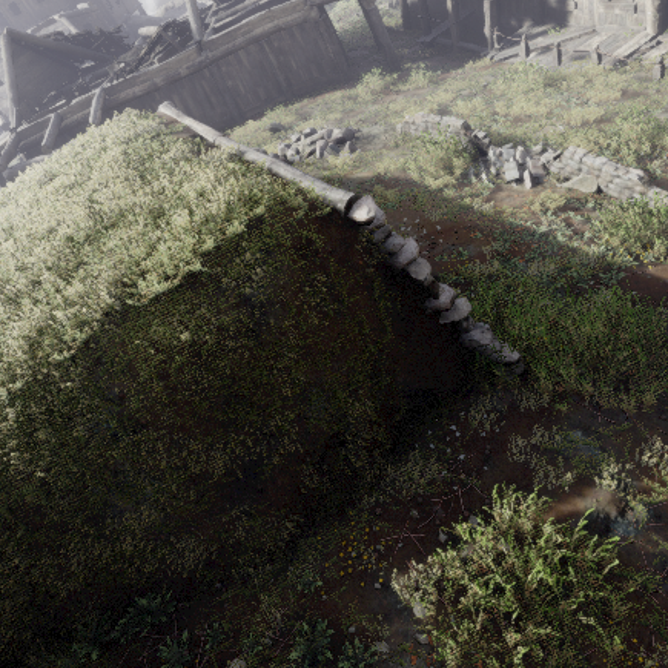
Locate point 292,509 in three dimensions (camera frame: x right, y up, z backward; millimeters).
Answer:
(-449, -1859, -5513)

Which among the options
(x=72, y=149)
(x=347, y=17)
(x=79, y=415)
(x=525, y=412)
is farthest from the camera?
(x=347, y=17)

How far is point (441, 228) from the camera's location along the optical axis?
32.3 ft

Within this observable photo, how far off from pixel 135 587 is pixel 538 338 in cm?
564

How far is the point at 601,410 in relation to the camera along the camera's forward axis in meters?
5.99

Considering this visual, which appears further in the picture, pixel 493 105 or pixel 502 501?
pixel 493 105

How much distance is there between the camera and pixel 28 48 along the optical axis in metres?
23.0

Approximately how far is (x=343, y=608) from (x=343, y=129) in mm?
12649

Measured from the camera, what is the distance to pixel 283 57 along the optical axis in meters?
19.0

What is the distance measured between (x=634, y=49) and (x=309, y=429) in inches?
650

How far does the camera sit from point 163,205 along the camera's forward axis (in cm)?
601

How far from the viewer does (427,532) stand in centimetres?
535

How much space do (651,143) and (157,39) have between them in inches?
732

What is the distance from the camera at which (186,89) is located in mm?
19657

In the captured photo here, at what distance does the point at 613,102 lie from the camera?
500 inches

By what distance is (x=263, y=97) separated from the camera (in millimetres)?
20052

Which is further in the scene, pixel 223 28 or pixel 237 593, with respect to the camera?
pixel 223 28

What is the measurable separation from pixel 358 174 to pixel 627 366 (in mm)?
8449

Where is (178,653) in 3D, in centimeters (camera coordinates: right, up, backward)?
(-138, -281, -465)

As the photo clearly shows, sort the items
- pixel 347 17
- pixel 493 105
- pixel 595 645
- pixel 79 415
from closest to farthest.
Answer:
pixel 595 645 < pixel 79 415 < pixel 493 105 < pixel 347 17

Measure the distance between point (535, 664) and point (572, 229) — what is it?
23.1 ft

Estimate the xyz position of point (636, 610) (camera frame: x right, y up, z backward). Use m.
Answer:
(2.61, -2.35, -4.51)

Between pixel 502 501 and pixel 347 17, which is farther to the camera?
pixel 347 17
